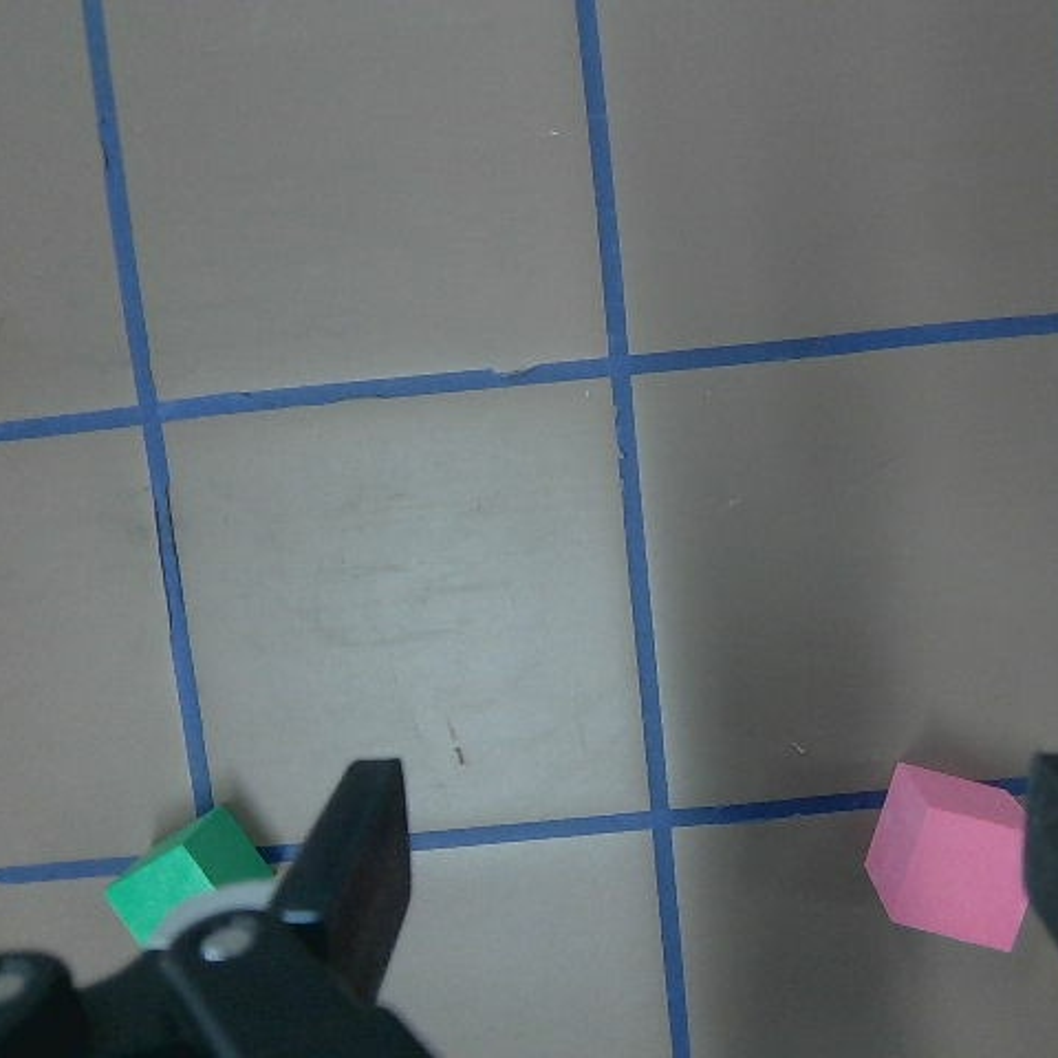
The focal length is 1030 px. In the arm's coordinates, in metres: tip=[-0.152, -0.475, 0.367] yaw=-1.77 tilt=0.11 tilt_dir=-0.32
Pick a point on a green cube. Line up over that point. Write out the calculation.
Green cube: pixel (184, 873)
Where the gripper would land: (672, 535)
Offset right in the picture ≈ -0.237 m
Offset up in the picture ≈ -0.156 m
Picture right, in the arm's axes = (cos(yaw), sin(yaw)) = (cos(-1.77), sin(-1.77)) = (-0.198, -0.980)
Picture up, in the arm's axes = (-sin(yaw), cos(yaw)) = (0.980, -0.198)
Move = offset right · picture right + offset up · picture up = -0.237 · (-0.198, -0.980) + (-0.156) · (0.980, -0.198) = (-0.106, 0.263) m
Target = tip + move = (-0.152, -0.475) + (-0.106, 0.263) = (-0.258, -0.212) m
Distance to move = √((-0.106)² + 0.263²) = 0.284 m
Lined up before the move (within 0.02 m)? 0.284 ≥ 0.02, so no
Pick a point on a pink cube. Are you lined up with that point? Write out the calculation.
Pink cube: pixel (948, 856)
Where the gripper would land: (672, 535)
Offset right in the picture ≈ 0.123 m
Offset up in the picture ≈ -0.141 m
Picture right, in the arm's axes = (cos(yaw), sin(yaw)) = (cos(-1.77), sin(-1.77)) = (-0.198, -0.980)
Picture up, in the arm's axes = (-sin(yaw), cos(yaw)) = (0.980, -0.198)
Move = offset right · picture right + offset up · picture up = 0.123 · (-0.198, -0.980) + (-0.141) · (0.980, -0.198) = (-0.163, -0.093) m
Target = tip + move = (-0.152, -0.475) + (-0.163, -0.093) = (-0.315, -0.568) m
Distance to move = √((-0.163)² + (-0.093)²) = 0.188 m
Lined up (within 0.02 m)? 0.188 ≥ 0.02, so no
